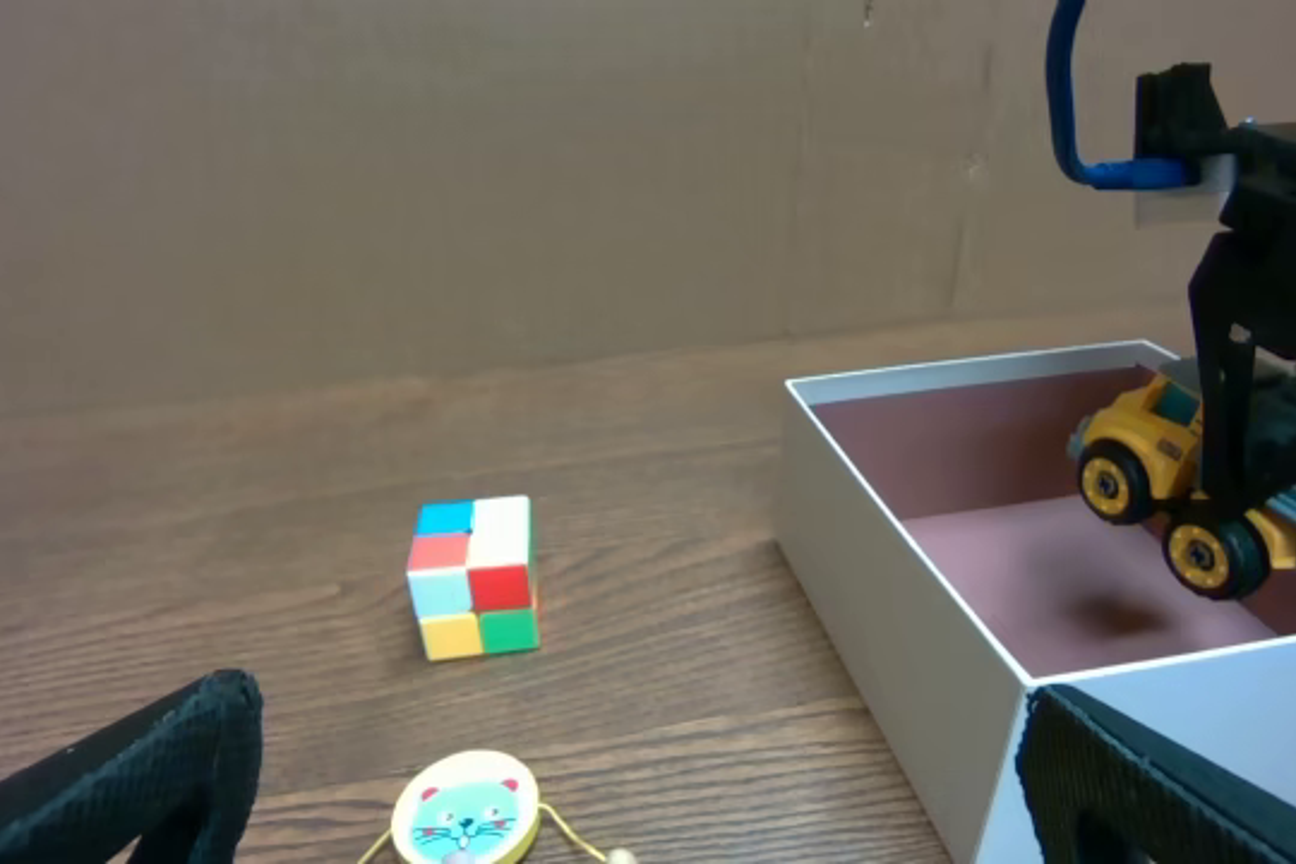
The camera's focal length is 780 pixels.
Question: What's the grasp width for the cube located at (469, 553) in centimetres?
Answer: about 5.0 cm

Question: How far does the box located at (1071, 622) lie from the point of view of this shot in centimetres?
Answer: about 34.5 cm

